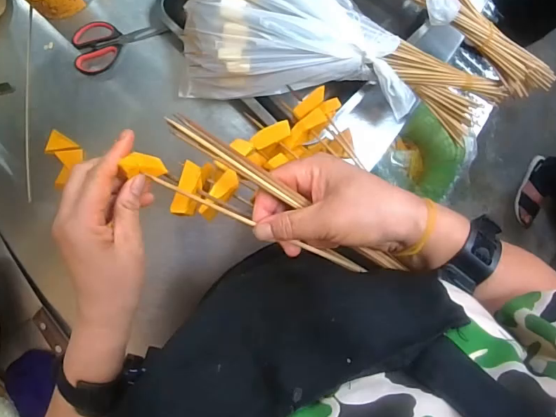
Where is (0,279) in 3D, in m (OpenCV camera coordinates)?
(-0.403, 0.117, 0.536)

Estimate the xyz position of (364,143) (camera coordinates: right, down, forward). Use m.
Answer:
(0.113, -0.081, 0.544)

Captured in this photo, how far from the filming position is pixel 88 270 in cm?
27.2

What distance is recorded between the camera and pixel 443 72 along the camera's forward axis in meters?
0.471

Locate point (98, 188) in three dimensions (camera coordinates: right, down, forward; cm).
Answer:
(-12.3, -1.2, 27.9)

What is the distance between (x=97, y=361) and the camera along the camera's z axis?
288 mm

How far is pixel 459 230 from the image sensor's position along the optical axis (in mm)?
301

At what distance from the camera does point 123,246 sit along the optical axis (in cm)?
28.6

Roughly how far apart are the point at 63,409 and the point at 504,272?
368 millimetres

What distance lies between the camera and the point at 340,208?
291 mm

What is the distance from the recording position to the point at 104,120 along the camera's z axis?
21.49 inches

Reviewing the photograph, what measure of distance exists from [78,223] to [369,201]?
198 mm

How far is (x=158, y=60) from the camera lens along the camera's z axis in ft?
1.821

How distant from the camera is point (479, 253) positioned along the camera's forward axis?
29.7 centimetres
